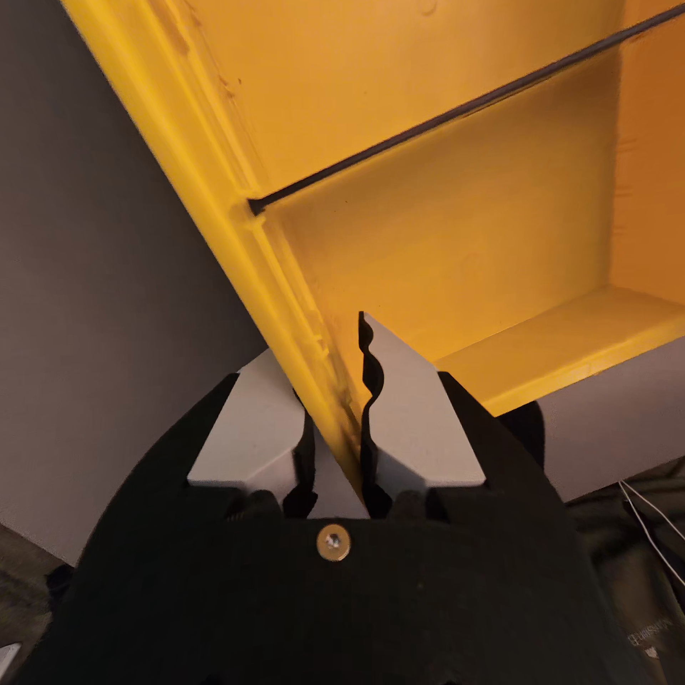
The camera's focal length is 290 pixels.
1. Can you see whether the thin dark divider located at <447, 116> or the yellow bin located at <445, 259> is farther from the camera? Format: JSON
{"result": "yellow bin"}
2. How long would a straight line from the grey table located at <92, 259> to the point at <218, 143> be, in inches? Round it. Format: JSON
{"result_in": 4}
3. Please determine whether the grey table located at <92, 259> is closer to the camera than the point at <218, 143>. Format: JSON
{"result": false}
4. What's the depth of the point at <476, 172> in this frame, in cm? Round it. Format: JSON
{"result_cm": 15}
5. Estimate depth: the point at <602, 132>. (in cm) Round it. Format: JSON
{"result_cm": 16}
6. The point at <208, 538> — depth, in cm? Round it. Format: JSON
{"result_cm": 5}
